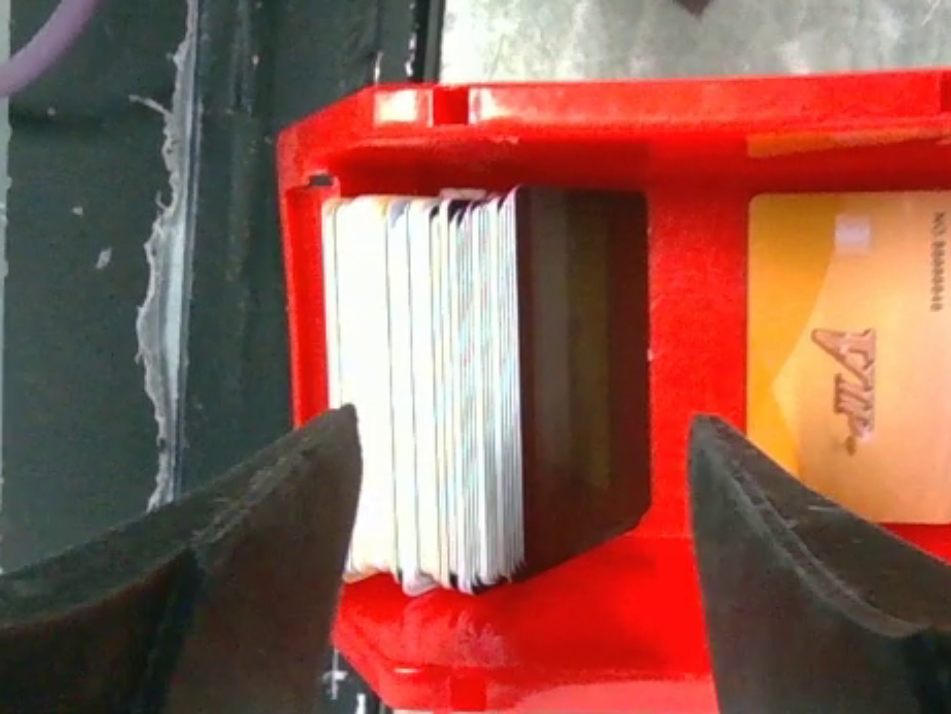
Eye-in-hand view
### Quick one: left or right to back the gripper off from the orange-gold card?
left

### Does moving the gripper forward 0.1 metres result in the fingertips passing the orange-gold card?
yep

